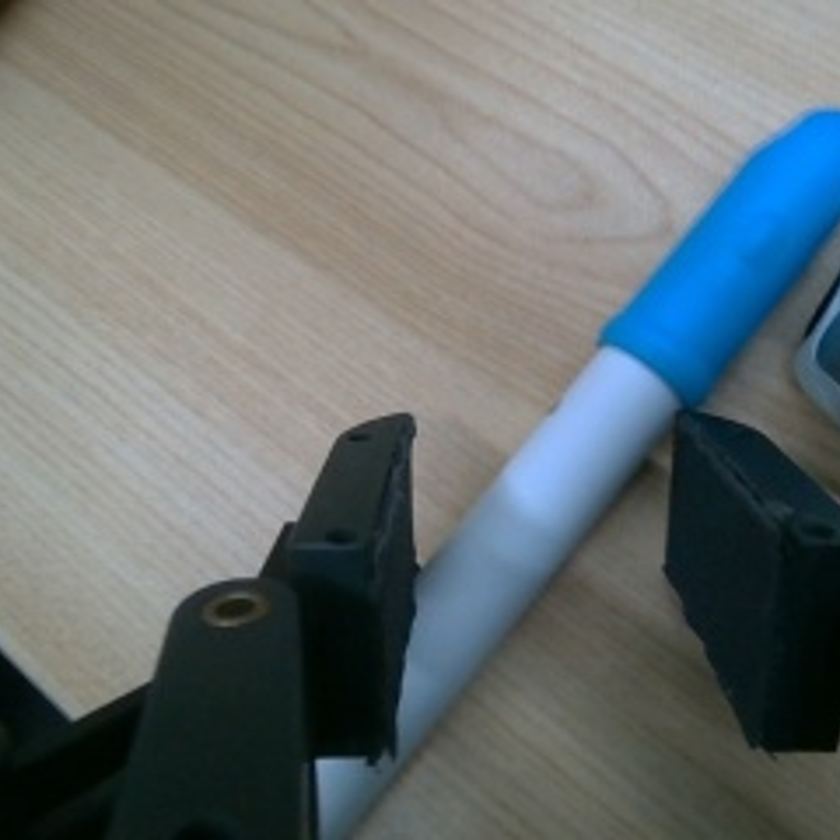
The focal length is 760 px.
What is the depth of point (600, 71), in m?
0.129
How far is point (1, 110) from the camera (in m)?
0.148
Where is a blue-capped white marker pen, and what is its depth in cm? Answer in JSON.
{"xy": [687, 323], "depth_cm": 10.6}
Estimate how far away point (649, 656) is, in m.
0.107
